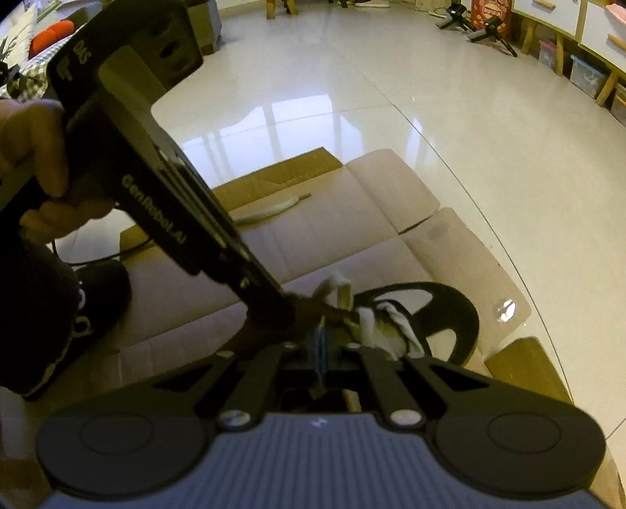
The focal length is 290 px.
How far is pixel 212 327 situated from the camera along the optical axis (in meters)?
0.26

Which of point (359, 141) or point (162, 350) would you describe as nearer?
point (162, 350)

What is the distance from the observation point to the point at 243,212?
0.34 meters

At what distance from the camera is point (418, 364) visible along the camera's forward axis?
82 mm

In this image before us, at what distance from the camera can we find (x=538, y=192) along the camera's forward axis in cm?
33.9

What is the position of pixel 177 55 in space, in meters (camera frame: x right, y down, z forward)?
(-0.083, -0.119, 0.121)

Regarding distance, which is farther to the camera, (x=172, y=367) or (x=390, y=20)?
(x=390, y=20)

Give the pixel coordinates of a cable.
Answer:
[99, 260]

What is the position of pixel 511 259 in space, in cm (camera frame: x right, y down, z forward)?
(21.4, -0.3, 28.2)

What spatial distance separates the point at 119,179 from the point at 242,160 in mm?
346

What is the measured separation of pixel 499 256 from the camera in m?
0.29

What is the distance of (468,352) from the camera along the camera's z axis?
195 mm

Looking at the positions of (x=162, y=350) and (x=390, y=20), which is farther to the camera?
(x=390, y=20)

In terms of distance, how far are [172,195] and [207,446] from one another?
0.09 metres

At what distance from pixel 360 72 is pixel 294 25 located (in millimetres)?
860

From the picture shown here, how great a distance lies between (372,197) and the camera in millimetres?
336

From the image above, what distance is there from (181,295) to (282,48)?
2.933ft

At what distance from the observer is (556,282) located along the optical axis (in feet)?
0.85
